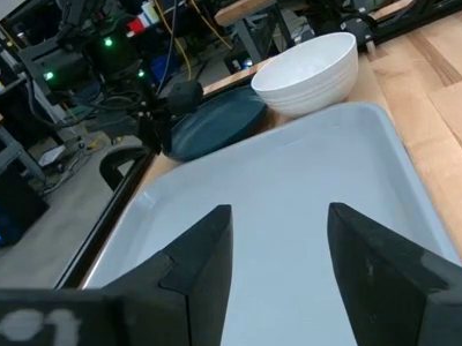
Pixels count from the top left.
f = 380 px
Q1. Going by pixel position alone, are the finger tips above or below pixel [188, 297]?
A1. In the image, the finger tips are above pixel [188, 297].

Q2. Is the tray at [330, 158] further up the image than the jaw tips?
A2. Yes.

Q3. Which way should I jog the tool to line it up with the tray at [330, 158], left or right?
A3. Confirmed: right.

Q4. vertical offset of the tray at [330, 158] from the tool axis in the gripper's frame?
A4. It's 0.092 m down.

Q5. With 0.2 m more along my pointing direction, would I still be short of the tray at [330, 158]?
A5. Yes

